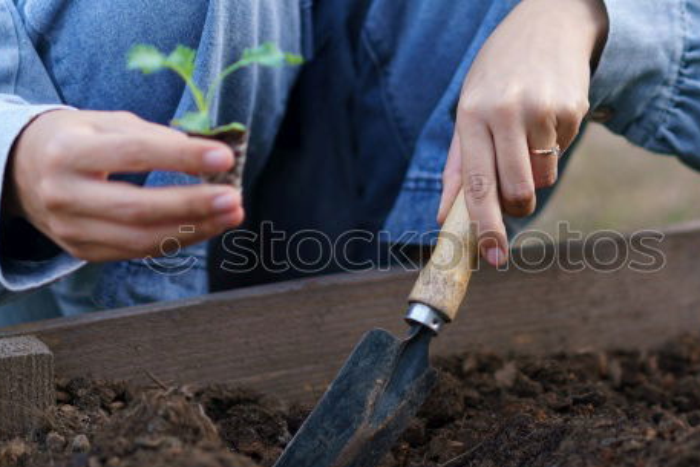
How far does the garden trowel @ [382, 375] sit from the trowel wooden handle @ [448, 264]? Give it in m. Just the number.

0.08

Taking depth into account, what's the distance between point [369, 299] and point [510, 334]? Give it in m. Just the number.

0.12

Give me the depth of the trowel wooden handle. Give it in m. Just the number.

1.10

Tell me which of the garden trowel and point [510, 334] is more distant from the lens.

point [510, 334]

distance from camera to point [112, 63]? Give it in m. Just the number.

1.27

